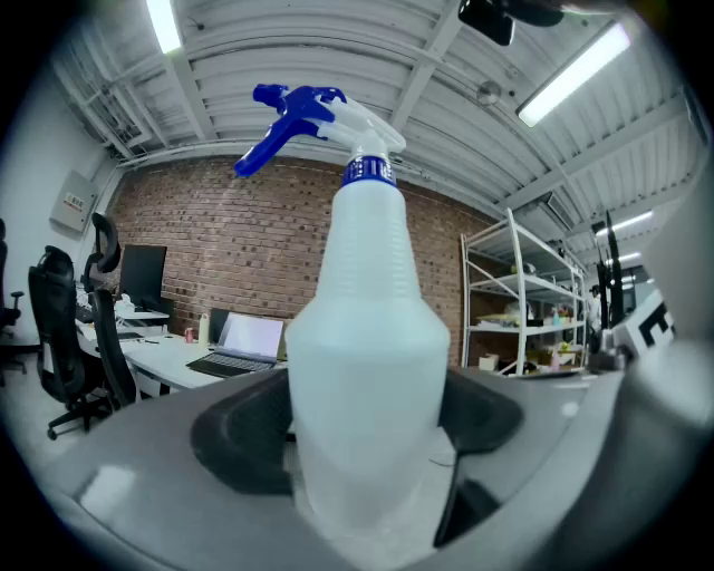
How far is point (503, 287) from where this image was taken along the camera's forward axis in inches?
44.39

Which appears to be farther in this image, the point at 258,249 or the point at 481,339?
the point at 481,339

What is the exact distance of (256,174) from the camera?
1.198m

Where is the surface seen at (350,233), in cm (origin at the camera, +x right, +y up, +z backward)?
(-0.3, 2.1, -6.7)

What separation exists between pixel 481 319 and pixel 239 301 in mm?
2046

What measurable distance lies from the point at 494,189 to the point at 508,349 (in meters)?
2.246

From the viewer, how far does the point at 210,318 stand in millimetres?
873

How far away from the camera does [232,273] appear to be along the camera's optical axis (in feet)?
3.518

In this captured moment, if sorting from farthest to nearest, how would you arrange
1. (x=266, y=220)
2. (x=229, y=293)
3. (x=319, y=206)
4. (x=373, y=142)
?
1. (x=319, y=206)
2. (x=266, y=220)
3. (x=229, y=293)
4. (x=373, y=142)

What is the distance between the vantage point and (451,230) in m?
1.669

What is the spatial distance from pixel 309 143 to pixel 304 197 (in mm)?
594

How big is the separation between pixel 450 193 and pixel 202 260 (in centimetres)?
259.7

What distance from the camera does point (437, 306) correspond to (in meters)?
1.484

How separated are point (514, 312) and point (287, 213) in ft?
7.592

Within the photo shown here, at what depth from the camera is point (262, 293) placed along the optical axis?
111.6 cm

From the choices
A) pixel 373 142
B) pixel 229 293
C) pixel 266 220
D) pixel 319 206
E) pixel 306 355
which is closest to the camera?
pixel 306 355

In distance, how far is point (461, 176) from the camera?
1.774 meters

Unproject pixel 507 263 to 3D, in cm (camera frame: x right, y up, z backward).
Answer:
(202.7, 29.1, -185.3)

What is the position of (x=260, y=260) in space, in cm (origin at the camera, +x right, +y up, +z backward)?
(-72.7, 18.3, -114.0)

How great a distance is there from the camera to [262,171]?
1217 millimetres

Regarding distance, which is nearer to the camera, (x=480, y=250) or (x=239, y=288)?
(x=239, y=288)

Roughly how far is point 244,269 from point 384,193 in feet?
4.383

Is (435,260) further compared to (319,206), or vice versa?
(435,260)
